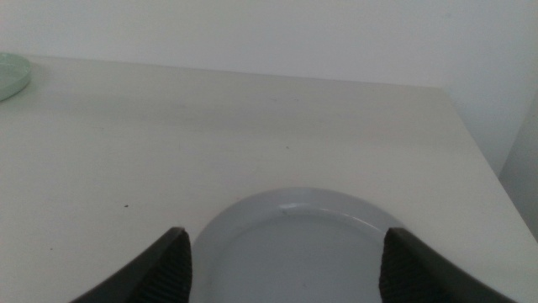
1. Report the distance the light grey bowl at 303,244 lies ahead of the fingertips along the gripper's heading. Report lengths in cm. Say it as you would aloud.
Sixteen centimetres
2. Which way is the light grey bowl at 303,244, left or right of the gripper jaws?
Right
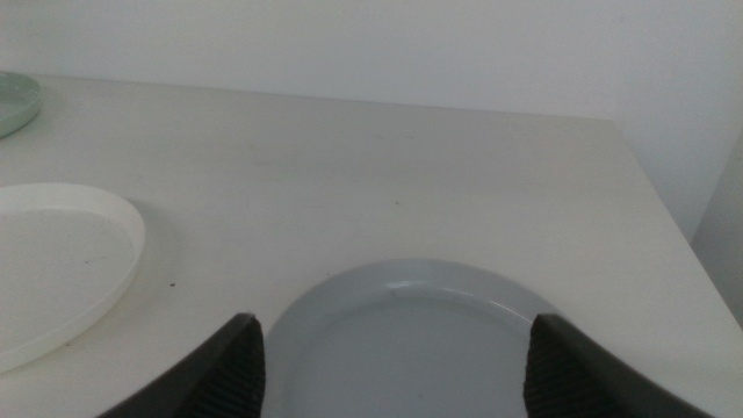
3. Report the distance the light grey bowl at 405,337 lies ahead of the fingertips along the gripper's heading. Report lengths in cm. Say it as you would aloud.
Sixteen centimetres
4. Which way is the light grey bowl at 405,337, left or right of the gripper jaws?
Right
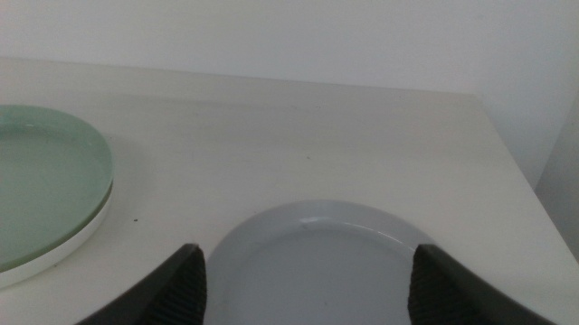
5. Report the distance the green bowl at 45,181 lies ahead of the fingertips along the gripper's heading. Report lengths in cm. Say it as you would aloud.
Twenty-five centimetres
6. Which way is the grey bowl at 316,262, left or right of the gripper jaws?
Right
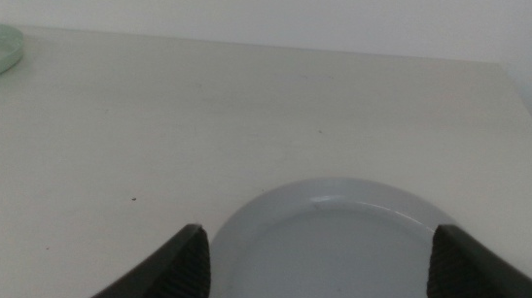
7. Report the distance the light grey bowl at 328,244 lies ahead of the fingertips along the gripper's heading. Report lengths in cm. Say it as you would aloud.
Sixteen centimetres
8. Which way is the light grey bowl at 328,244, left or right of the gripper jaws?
Right
